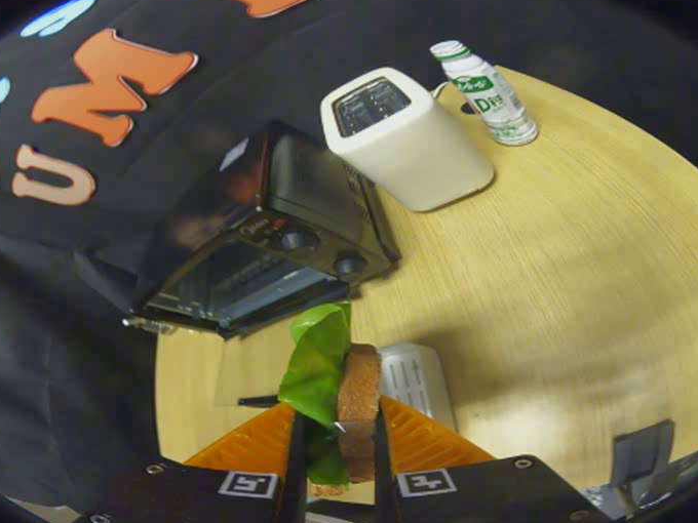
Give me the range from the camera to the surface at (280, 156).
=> The photo places the surface at (280, 156) at a depth of 33.3 cm.
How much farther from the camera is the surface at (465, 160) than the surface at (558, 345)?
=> Depth-wise, the surface at (465, 160) exceeds the surface at (558, 345) by 9.3 cm.
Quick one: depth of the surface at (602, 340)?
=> The surface at (602, 340) is at a depth of 20.8 cm.
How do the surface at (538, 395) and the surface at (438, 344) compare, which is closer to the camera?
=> Between the surface at (538, 395) and the surface at (438, 344), the one that comes first in depth is the surface at (538, 395).
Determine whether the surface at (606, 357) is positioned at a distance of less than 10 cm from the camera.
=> no
